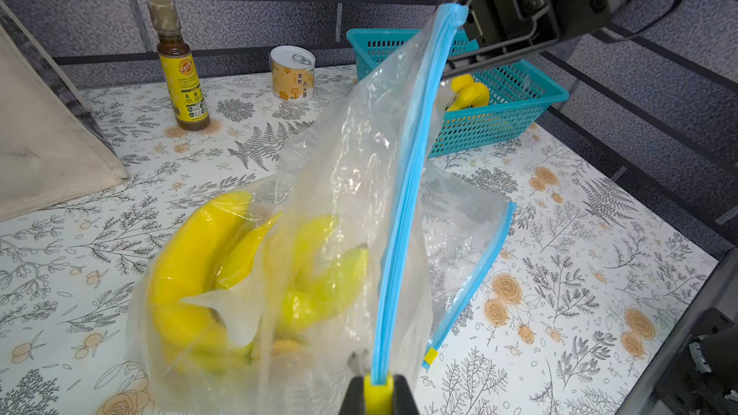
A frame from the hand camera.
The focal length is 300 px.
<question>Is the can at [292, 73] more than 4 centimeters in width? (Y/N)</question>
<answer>Y</answer>
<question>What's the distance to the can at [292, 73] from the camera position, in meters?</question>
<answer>0.499 meters</answer>
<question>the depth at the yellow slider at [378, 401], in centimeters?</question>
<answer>8.1 centimeters</answer>
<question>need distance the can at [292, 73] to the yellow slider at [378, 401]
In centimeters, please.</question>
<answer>52.0 centimeters</answer>
